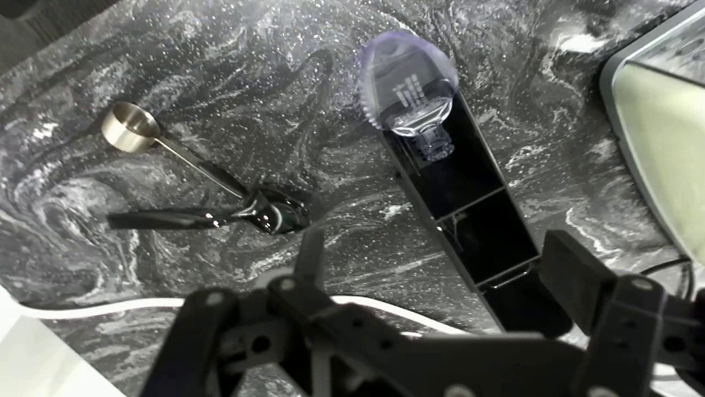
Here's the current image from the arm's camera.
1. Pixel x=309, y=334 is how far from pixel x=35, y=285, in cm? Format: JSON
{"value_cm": 54.1}
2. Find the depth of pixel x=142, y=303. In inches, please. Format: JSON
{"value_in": 19.2}
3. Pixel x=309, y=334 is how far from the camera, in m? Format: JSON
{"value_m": 0.096}
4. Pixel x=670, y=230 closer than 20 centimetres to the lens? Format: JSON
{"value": false}
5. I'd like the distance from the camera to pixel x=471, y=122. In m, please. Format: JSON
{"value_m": 0.327}
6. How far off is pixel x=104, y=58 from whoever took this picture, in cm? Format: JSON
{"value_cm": 36.9}
